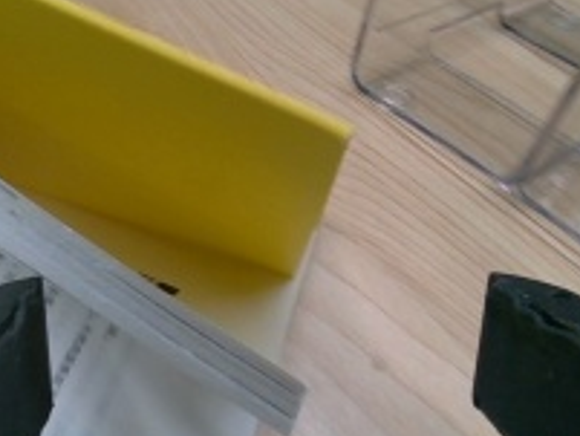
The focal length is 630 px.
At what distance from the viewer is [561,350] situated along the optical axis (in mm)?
83

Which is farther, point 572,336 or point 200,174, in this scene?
point 200,174

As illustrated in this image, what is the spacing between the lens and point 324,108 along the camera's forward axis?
0.835 ft

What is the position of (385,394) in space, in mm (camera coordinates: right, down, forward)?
(25, 47, 170)

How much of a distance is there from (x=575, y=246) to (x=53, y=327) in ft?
0.562

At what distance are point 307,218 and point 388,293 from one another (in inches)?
1.75

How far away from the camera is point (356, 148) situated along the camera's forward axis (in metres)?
0.241

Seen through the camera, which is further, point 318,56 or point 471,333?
point 318,56

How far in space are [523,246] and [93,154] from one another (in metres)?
0.142

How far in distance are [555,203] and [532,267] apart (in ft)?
0.107

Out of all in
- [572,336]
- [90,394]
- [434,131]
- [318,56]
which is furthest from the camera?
[318,56]

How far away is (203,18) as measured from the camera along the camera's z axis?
0.941 ft

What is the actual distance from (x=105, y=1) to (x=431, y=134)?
0.156 m

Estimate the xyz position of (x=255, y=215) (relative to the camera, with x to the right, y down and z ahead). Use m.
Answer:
(-0.010, -0.001, 0.171)

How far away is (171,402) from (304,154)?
0.071 meters

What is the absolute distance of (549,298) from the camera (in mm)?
93

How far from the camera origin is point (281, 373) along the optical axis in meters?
0.161

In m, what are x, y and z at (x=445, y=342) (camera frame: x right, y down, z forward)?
(0.044, 0.036, 0.186)

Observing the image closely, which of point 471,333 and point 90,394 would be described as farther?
point 471,333

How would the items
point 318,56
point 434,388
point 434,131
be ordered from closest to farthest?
point 434,388, point 434,131, point 318,56

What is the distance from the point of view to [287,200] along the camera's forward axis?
0.530ft

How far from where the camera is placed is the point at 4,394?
7.3cm

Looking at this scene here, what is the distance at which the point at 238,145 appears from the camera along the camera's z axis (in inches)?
5.91
